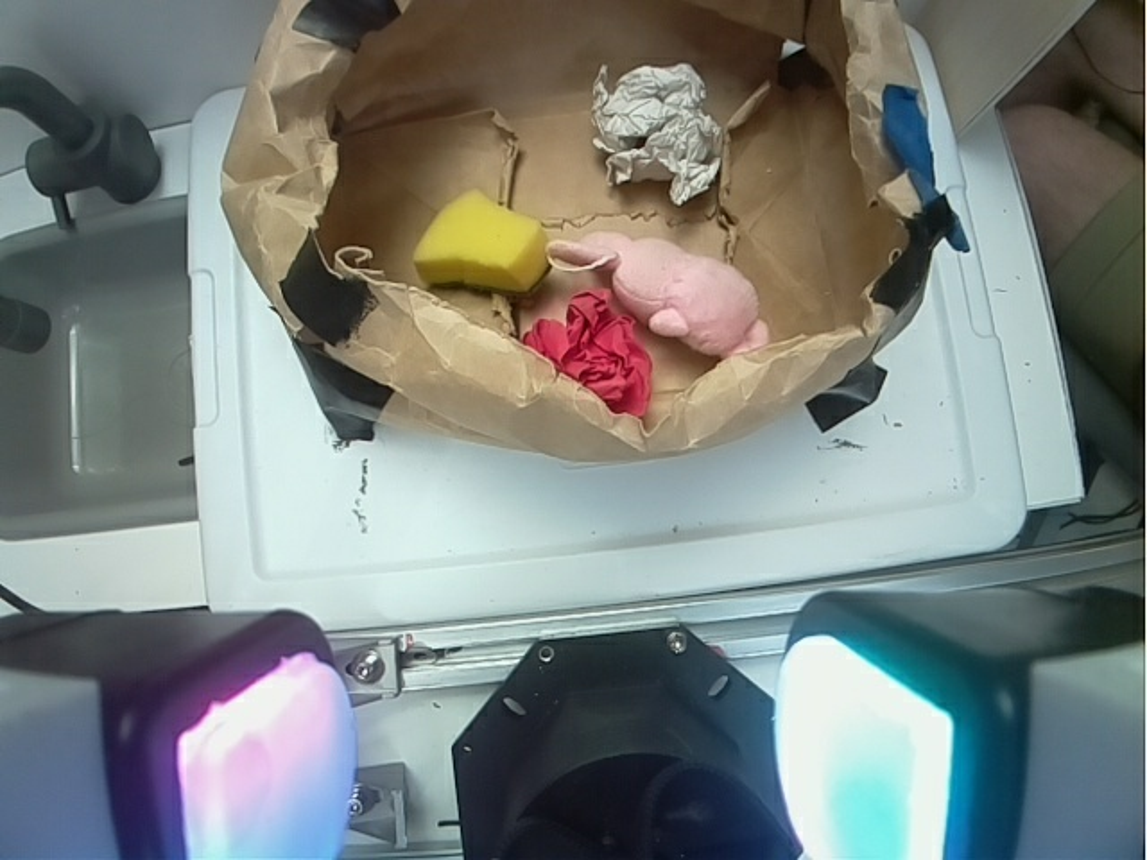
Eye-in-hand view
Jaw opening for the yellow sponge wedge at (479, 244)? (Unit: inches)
1.6 inches
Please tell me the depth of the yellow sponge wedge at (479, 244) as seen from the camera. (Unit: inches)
10.1 inches
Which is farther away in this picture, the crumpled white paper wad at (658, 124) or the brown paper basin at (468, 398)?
the crumpled white paper wad
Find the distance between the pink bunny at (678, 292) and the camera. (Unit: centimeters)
25.0 centimeters
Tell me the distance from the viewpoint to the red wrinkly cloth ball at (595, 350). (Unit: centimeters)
26.1 centimeters
